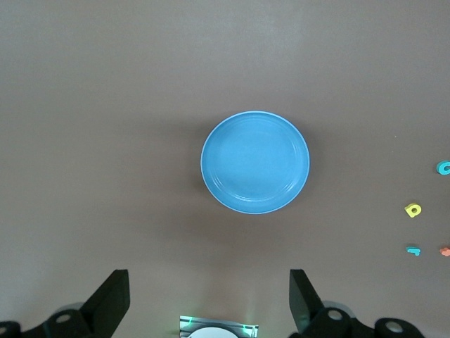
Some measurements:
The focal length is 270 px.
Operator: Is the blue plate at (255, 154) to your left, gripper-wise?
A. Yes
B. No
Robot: B
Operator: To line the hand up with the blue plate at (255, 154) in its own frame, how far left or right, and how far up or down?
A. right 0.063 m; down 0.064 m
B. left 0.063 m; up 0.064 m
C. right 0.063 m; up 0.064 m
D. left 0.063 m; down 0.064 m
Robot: C
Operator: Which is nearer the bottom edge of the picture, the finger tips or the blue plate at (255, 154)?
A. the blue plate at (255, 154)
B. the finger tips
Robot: B
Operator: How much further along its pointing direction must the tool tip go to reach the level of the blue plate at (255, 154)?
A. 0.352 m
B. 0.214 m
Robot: A
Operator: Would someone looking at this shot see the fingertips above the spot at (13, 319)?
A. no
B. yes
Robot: B
